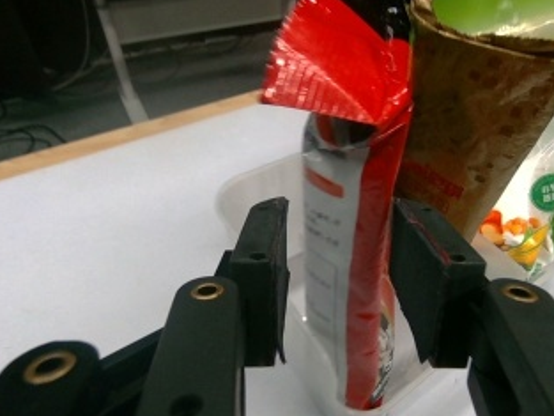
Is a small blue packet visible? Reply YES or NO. NO.
Compute the depth of the point at (x=161, y=202) in camera coordinates. Answer in cm. Round it. Write numbers in words. Thirty-five centimetres.
distance camera the point at (x=354, y=291)
Answer in cm. Round it. Write numbers in words. Thirteen centimetres.
Does the photo show a brown paper pouch? Reply YES or NO. YES.
